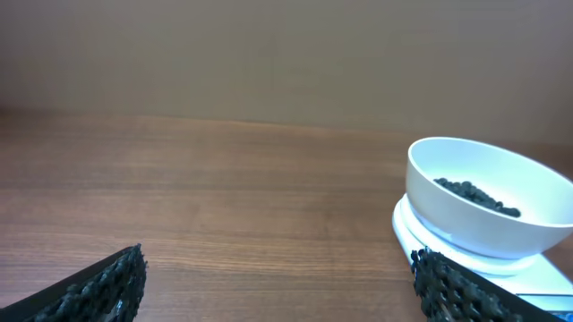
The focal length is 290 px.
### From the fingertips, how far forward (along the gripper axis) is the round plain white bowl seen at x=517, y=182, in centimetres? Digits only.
23.0

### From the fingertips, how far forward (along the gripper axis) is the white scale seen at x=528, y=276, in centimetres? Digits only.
13.8

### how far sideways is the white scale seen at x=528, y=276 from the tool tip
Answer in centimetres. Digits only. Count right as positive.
24.2

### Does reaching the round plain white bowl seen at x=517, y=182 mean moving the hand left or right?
right

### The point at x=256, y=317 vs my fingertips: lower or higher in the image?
lower

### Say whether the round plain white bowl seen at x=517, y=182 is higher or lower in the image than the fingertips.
higher

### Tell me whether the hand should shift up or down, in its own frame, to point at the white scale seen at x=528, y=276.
down

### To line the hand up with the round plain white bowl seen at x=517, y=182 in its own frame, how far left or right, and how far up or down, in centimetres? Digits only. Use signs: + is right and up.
27.8, -10.2

